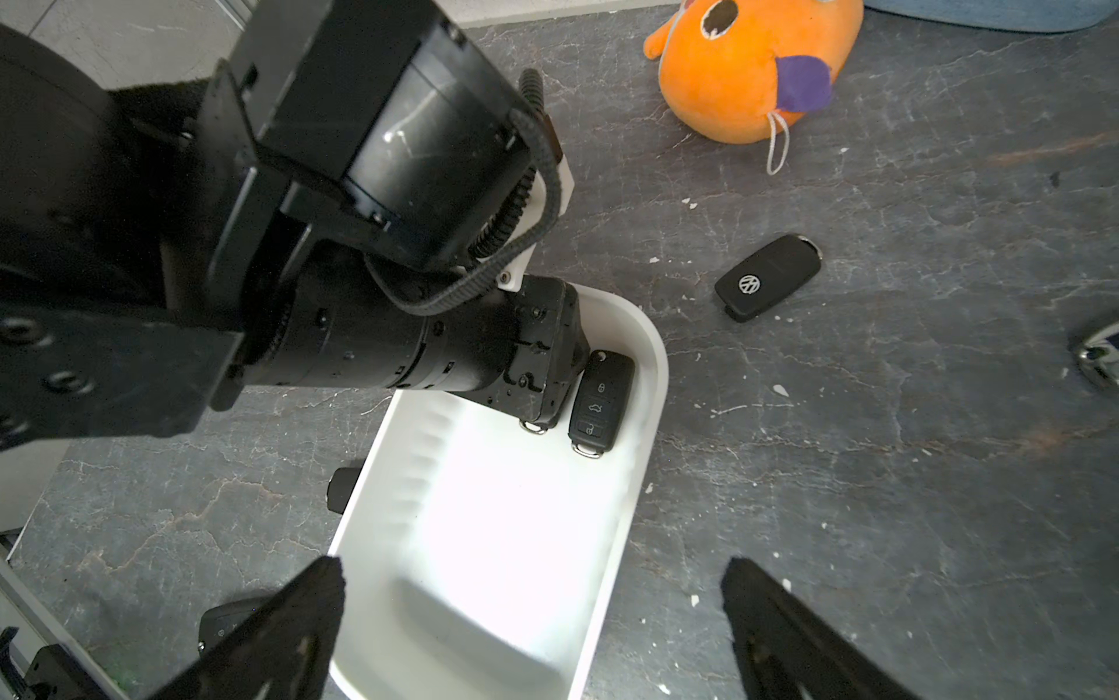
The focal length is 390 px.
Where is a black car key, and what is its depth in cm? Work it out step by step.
Position in the image: (783, 266)
Edge pixels: (725, 304), (814, 245)
Apparent size = sqrt((814 - 725)**2 + (304 - 245)**2) = 107 px
Real size ~ 6.8 cm
Depth = focal length * real size / apparent size = 390 * 6.8 / 107 = 24.8 cm
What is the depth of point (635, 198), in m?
0.326
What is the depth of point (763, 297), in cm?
25.6
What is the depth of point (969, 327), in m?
0.230
